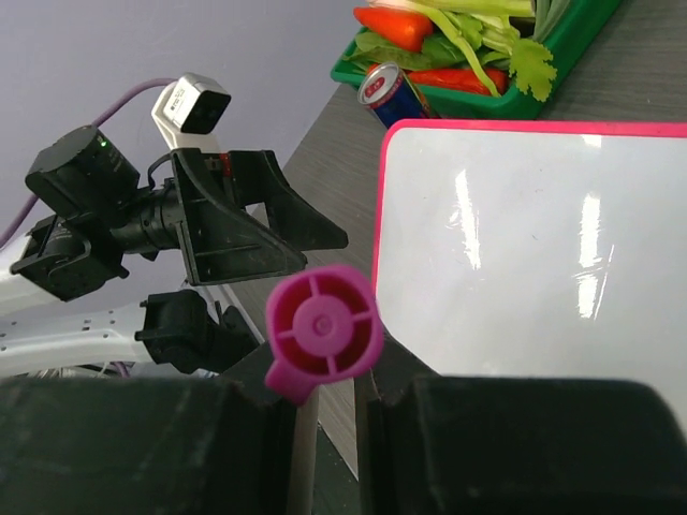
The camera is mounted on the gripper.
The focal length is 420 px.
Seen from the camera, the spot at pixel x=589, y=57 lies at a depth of 0.42 metres.
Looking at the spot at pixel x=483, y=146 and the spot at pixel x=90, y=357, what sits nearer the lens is the spot at pixel x=483, y=146.
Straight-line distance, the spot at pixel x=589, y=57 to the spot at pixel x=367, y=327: 0.48 metres.
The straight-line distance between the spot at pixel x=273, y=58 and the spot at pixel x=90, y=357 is 0.56 metres.
